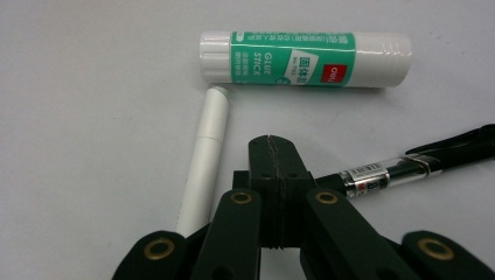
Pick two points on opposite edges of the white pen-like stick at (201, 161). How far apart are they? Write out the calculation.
True size ≈ 1.2 cm
Edges: (191, 159), (217, 165)
Size in the image = √((217 − 191)² + (165 − 159)²) = 27 px
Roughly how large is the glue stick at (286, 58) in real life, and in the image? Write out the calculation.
True size ≈ 9.6 cm
Edges: (201, 58), (410, 60)
Size in the image = √((410 − 201)² + (60 − 58)²) = 209 px
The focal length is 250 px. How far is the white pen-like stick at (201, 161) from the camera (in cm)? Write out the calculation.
Depth = focal length × true size / size in the image = 250 × 1.2 / 27 = 11.1 cm
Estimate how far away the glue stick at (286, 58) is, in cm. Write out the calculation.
Depth = focal length × true size / size in the image = 250 × 9.6 / 209 = 11.5 cm
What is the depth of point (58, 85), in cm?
14.2
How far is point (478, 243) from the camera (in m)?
0.106
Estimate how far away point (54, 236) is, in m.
0.112
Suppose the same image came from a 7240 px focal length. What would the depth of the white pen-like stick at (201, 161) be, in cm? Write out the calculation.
Depth = focal length × true size / size in the image = 7240 × 1.2 / 27 = 321.8 cm
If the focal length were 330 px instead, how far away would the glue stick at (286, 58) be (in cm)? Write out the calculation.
Depth = focal length × true size / size in the image = 330 × 9.6 / 209 = 15.2 cm
